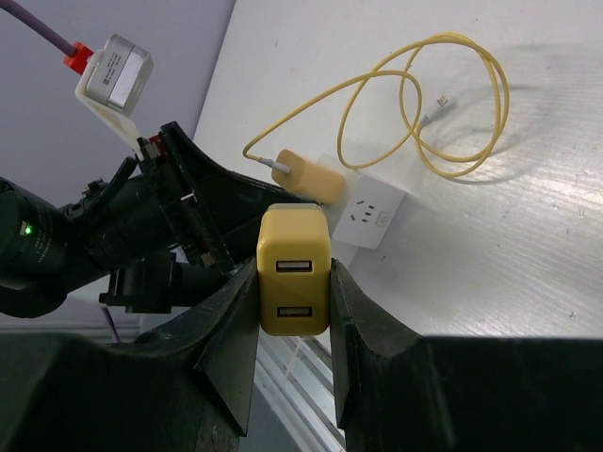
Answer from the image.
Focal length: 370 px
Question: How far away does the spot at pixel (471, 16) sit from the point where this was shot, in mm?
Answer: 303

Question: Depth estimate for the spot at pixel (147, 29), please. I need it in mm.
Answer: 650

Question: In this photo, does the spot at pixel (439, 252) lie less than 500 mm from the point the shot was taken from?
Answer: Yes

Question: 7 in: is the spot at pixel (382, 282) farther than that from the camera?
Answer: Yes

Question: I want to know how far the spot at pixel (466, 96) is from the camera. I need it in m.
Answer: 0.294

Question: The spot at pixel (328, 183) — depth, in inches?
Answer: 11.4

